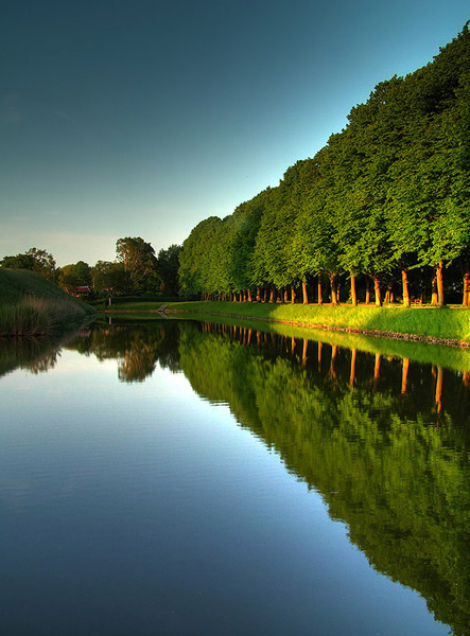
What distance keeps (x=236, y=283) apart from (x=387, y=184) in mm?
40849

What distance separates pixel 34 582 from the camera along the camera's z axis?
14.1 ft

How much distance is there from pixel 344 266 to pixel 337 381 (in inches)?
1034

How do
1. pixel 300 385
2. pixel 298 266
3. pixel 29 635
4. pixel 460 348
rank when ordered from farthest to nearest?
1. pixel 298 266
2. pixel 460 348
3. pixel 300 385
4. pixel 29 635

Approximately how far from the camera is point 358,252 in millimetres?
37469

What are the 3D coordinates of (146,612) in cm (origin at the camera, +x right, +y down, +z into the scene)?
(-67, 225, 392)

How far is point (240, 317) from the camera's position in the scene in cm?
6762

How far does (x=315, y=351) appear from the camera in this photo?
928 inches

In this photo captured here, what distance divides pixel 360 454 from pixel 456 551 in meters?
2.95

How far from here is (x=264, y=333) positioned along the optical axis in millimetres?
36594

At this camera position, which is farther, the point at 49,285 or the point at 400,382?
the point at 49,285

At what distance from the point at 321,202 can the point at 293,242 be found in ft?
18.5

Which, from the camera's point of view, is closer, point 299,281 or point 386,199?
point 386,199

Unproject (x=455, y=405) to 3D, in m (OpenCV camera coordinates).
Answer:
(4.99, 1.98, 11.59)

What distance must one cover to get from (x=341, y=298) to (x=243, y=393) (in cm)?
6696

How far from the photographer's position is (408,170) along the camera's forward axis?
33000 mm

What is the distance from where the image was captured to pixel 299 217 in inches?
1948

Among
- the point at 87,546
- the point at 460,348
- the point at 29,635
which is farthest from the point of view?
the point at 460,348

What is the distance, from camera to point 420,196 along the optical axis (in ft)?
101

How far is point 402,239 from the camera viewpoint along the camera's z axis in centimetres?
3181

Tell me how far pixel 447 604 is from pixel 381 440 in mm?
4601

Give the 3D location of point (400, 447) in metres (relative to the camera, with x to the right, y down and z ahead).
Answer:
(2.68, 2.10, 8.29)

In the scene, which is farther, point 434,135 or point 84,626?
point 434,135
